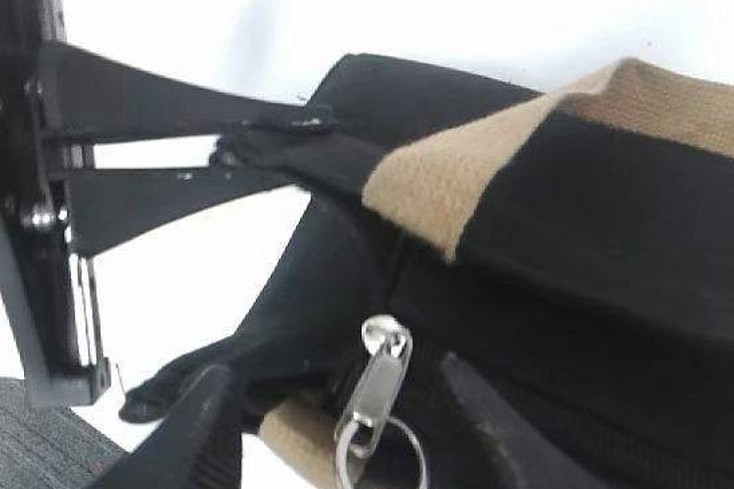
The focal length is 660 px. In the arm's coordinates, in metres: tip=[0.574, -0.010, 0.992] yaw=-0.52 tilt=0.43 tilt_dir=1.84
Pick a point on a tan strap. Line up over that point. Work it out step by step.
Tan strap: pixel (427, 185)
Where the gripper would land: (369, 381)
Error right in the picture ≈ 0.010 m
Error up in the picture ≈ 0.044 m
Picture right, in the arm's axes = (cos(yaw), sin(yaw)) = (cos(-0.52), sin(-0.52)) = (0.868, -0.497)
Picture up, in the arm's axes = (-sin(yaw), cos(yaw)) = (0.497, 0.868)
Move = error right × picture right + error up × picture up = 0.010 × (0.868, -0.497) + 0.044 × (0.497, 0.868) = (0.031, 0.033) m
New position = tip + move = (0.574, -0.010) + (0.031, 0.033) = (0.605, 0.023) m
Distance to move = √(0.031² + 0.033²) = 0.045 m
Lined up before the move (within 0.02 m)? 0.045 ≥ 0.02, so no
